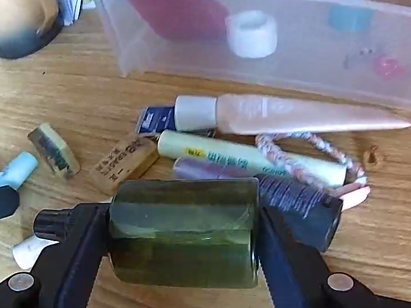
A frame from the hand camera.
Query: The dark green bottle at pixel (x=184, y=235) — how wide is it in reality?
Result: It measures about 0.046 meters.
